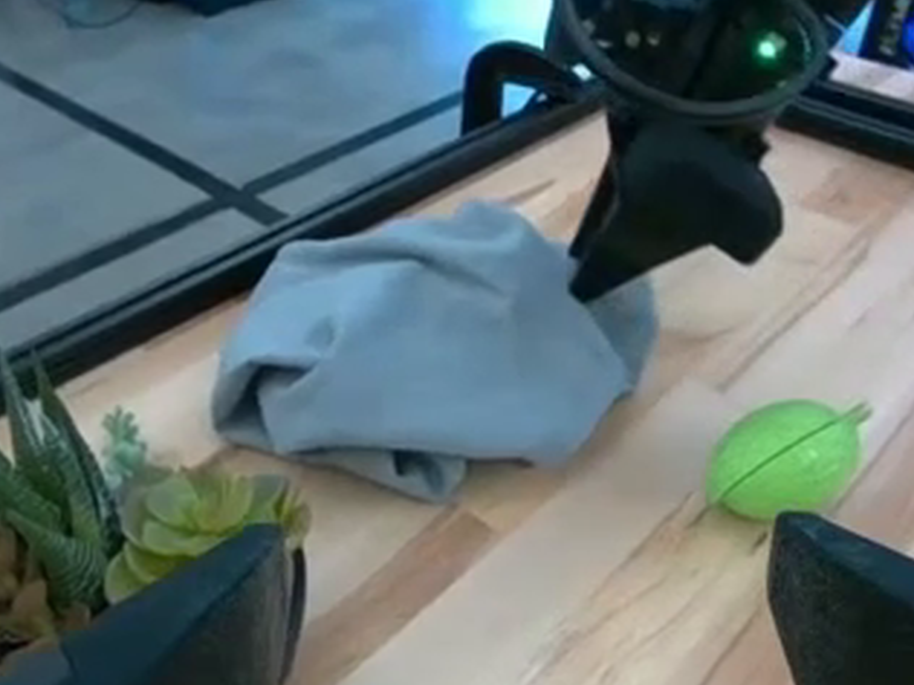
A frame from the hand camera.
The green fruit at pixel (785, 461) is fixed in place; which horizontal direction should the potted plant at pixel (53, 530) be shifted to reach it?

Right

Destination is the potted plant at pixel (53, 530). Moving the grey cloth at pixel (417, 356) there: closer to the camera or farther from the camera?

Closer

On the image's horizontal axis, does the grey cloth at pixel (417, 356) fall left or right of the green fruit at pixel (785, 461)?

Left

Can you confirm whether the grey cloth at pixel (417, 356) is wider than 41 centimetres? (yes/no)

No

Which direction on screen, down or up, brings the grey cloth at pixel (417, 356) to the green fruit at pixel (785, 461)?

Down

